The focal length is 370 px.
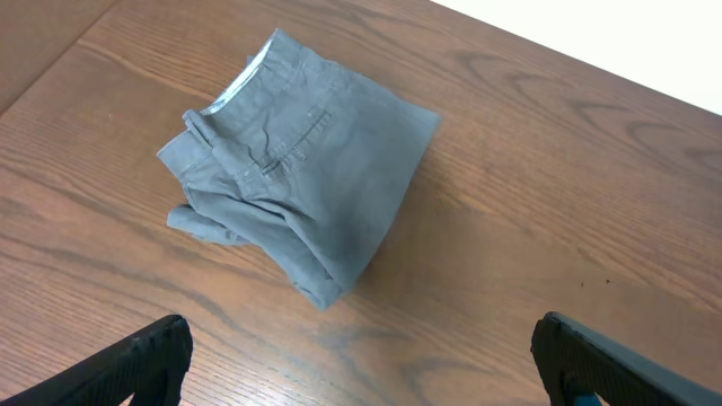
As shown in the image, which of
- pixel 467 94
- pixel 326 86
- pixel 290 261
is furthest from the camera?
pixel 467 94

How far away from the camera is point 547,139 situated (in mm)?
550

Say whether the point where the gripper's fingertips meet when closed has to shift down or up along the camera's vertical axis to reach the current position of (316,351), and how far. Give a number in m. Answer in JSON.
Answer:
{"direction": "down", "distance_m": 0.130}

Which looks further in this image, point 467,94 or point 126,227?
point 467,94

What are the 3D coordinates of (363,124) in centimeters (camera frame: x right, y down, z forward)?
(-0.1, -10.4, 48.0)

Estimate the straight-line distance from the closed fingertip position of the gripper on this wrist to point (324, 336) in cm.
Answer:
34.0

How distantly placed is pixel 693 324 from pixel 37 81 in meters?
0.918

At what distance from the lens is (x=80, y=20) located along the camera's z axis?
0.530 m

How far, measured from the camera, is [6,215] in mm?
418

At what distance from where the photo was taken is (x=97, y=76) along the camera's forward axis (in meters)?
0.501

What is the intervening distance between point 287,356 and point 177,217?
0.206 meters

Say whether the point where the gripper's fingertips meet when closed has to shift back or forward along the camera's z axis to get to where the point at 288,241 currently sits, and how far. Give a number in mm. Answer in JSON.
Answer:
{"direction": "forward", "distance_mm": 314}

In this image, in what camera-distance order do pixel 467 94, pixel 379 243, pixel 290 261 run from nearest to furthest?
1. pixel 290 261
2. pixel 379 243
3. pixel 467 94

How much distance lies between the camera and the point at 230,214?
42.9 cm

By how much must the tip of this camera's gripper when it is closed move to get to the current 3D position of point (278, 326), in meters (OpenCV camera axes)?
(-0.096, 0.104, 0.314)

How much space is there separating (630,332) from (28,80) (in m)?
0.847

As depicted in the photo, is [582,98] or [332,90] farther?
[582,98]

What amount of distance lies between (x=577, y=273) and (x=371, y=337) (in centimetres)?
28.2

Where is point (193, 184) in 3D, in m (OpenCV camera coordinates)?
(-0.209, -0.024, 0.445)

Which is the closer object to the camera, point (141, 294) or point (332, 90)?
point (141, 294)

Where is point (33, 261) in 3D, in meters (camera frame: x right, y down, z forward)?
(-0.369, 0.064, 0.404)

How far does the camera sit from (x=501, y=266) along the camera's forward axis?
0.466 meters

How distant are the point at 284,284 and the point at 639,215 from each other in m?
0.500

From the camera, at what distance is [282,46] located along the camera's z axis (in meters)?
0.468

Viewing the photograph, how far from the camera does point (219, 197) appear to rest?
1.436 feet

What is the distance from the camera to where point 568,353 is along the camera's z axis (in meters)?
0.080

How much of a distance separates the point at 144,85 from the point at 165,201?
0.183m
